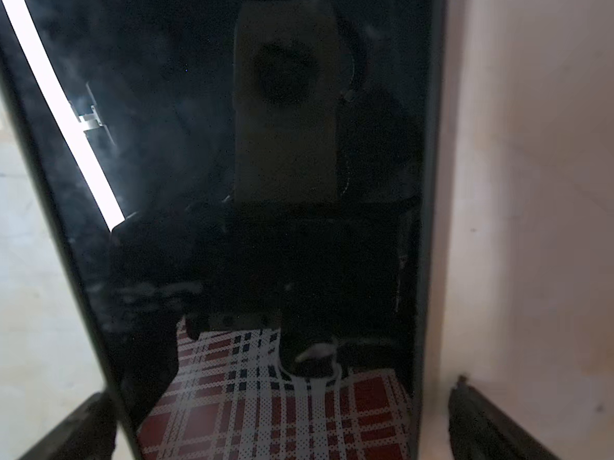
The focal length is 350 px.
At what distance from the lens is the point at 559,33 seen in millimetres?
70

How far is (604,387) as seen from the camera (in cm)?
10.3

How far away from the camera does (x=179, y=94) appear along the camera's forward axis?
2.61 inches

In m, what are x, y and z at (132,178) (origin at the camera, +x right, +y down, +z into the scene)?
(-0.038, -0.010, 0.072)

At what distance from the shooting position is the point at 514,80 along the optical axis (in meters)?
0.072

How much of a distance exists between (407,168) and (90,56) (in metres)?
0.066

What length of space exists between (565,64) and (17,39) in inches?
4.17

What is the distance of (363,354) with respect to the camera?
0.300 feet

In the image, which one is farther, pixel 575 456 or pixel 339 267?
pixel 575 456

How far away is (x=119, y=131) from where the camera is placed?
6.8cm

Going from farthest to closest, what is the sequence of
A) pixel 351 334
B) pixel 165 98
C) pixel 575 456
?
pixel 575 456
pixel 351 334
pixel 165 98

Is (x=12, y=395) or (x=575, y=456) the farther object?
(x=575, y=456)

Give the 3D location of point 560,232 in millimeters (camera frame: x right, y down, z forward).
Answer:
(58, 0, 85)

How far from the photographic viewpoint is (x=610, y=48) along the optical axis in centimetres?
7.1

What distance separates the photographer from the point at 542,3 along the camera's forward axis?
0.221 ft

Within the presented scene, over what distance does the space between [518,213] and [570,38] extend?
3.4cm

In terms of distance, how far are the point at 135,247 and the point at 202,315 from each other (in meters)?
0.022

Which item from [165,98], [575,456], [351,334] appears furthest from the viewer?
[575,456]

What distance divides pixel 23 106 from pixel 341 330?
0.084 meters

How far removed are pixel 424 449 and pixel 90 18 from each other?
132mm

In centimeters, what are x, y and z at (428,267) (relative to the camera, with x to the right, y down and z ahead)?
(2.8, 0.8, 8.5)

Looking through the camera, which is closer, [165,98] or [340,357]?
[165,98]

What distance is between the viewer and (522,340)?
0.314 feet
